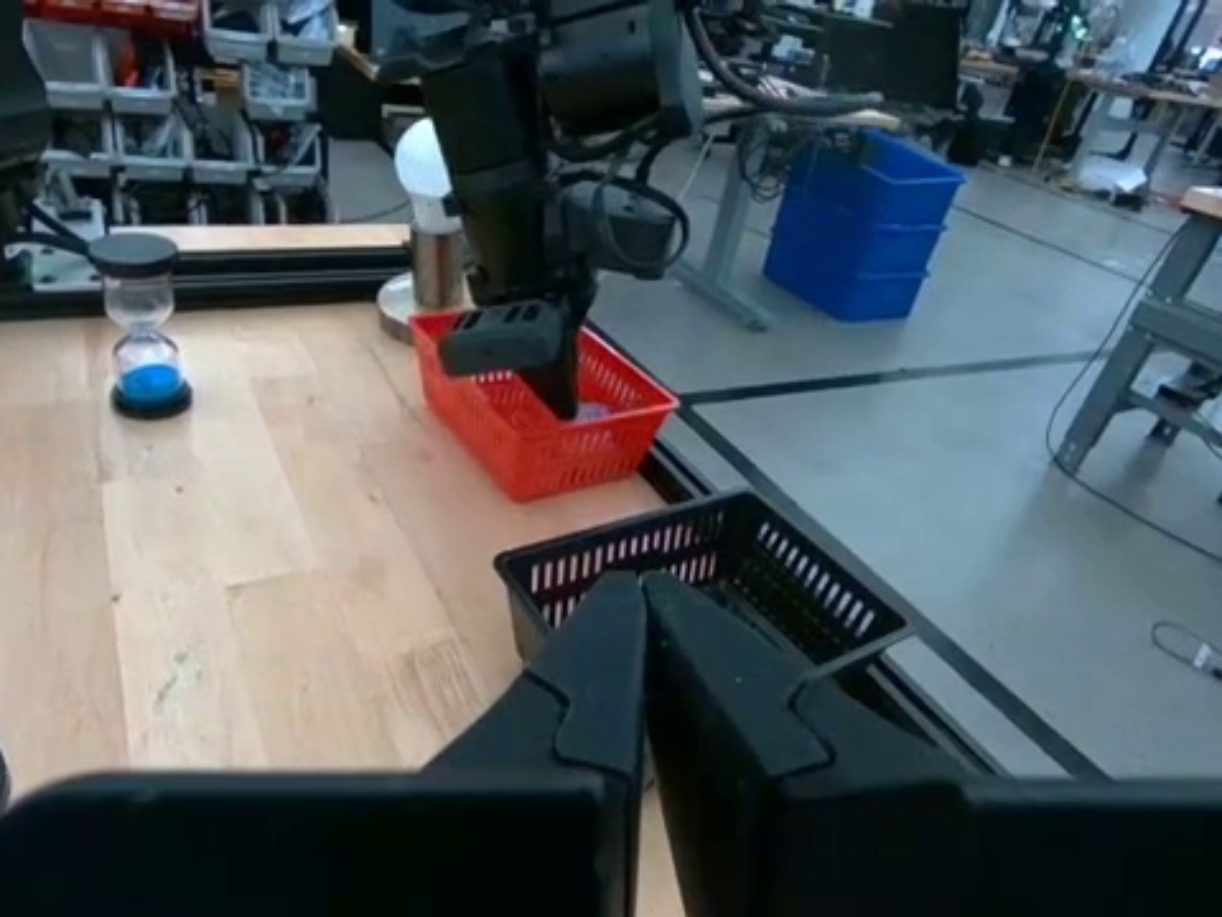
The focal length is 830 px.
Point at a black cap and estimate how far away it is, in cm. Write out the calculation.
Position in the image: (131, 255)
Endpoints: (90, 255), (176, 255)
Apparent size = 176 - 90 = 86 px
Physical size ~ 4.4 cm
Depth = focal length * physical size / apparent size = 830 * 4.4 / 86 = 42.5 cm
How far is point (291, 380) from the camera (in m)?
0.55
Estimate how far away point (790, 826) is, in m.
0.06
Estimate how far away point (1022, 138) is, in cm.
546.0
